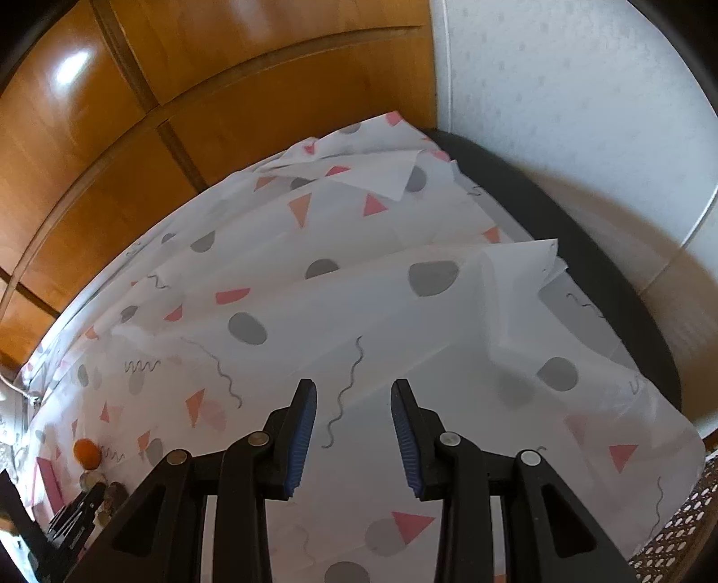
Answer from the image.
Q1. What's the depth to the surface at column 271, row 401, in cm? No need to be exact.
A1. 19 centimetres

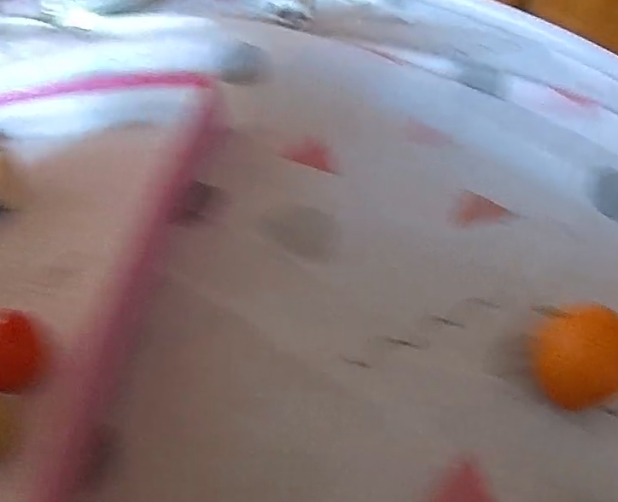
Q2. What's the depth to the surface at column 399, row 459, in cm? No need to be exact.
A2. 16 centimetres

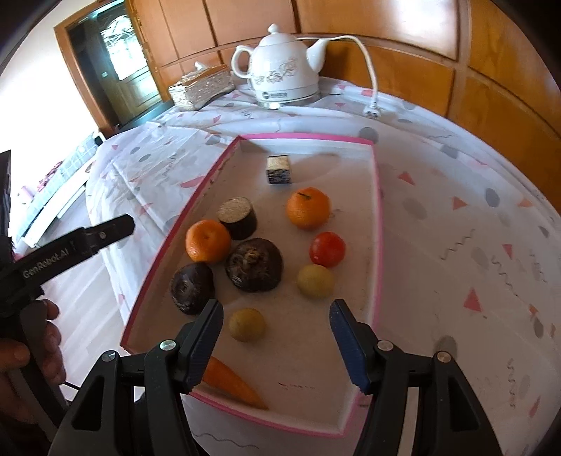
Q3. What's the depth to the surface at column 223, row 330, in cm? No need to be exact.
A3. 16 centimetres

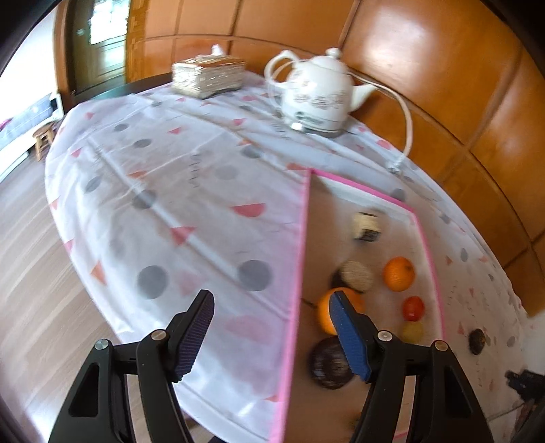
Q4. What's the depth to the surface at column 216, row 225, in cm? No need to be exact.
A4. 21 centimetres

